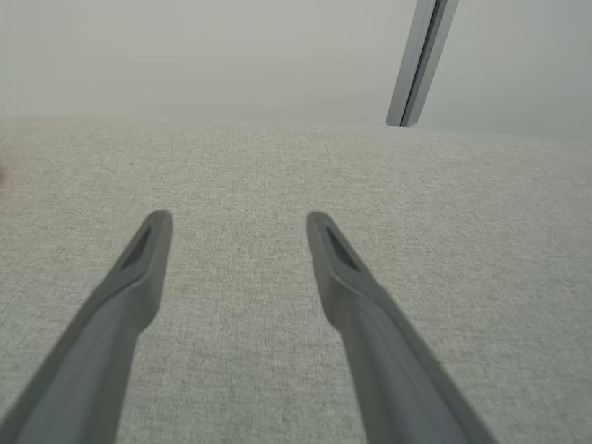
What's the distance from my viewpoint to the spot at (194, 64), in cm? 61.7 cm
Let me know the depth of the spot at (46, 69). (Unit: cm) 61.2 cm
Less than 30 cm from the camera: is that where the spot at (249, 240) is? yes
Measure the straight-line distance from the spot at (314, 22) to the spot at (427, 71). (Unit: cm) 22.5 cm
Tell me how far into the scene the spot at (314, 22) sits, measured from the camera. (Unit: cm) 58.1 cm
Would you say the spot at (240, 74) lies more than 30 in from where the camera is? no
